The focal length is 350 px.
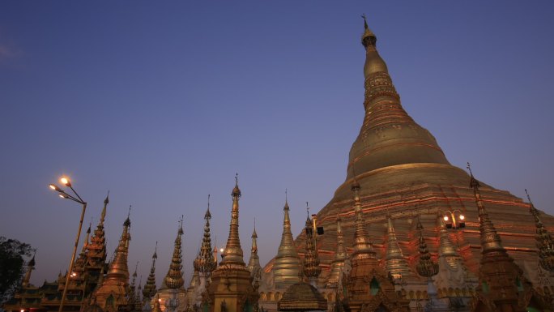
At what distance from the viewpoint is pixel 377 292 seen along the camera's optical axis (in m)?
11.4

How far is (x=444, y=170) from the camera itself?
32.8 m

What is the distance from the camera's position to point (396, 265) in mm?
20234

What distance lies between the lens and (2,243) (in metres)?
34.8

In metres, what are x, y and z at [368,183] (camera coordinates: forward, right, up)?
(33.53, 8.93, -2.68)

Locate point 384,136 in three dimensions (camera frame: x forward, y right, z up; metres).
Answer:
(37.31, 11.60, 2.10)

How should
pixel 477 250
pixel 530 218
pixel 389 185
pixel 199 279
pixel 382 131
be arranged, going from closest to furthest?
pixel 199 279, pixel 477 250, pixel 530 218, pixel 389 185, pixel 382 131

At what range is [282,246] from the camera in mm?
21234

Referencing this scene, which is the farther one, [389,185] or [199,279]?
[389,185]

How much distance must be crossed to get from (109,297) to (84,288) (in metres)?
3.54

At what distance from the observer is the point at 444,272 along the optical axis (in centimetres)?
1820

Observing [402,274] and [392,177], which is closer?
[402,274]

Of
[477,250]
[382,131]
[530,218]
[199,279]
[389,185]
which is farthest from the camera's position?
[382,131]

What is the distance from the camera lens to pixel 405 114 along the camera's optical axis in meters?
40.1

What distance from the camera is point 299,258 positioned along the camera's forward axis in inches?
835

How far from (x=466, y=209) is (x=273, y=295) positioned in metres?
16.8

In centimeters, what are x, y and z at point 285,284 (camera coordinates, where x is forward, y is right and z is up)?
(1908, 47, -712)

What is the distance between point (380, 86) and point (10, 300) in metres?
40.3

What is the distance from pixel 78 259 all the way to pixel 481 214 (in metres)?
23.1

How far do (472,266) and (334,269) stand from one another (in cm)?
810

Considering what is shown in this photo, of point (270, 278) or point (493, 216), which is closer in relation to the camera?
point (270, 278)

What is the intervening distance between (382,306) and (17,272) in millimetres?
38167

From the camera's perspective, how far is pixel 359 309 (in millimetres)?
11117
